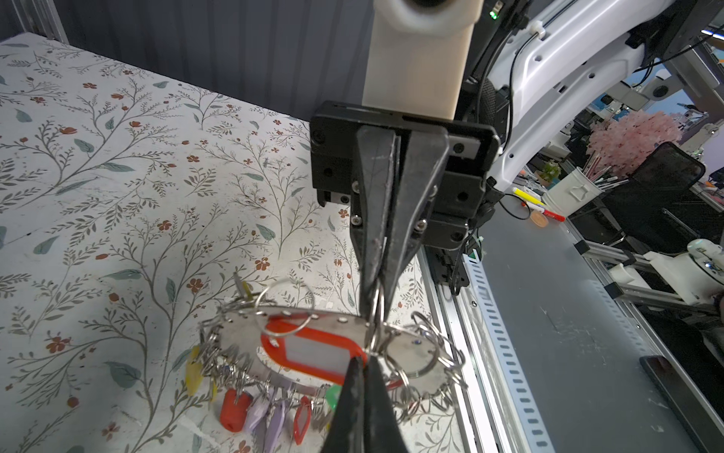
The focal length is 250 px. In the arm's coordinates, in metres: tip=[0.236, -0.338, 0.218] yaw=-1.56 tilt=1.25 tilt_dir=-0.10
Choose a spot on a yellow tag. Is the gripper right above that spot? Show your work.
Yellow tag: pixel (194, 378)
Spot straight below the gripper: (292, 443)
Gap right in the image ≈ -0.098 m
Gap up in the image ≈ 0.043 m
Image right, in the arm's axes = (cos(yaw), sin(yaw)) = (cos(-1.56), sin(-1.56)) = (0.011, -1.000)
Image up, in the arm's axes = (-sin(yaw), cos(yaw)) = (1.000, 0.011)
Move = gap right × image right + gap up × image up = -0.098 × (0.011, -1.000) + 0.043 × (1.000, 0.011) = (0.042, 0.098) m
Target = tip + move = (0.236, -0.338) + (0.042, 0.098) = (0.278, -0.240) m
Length of the move = √(0.042² + 0.098²) = 0.107 m
Lined up (within 0.02 m)? 0.107 ≥ 0.02, so no
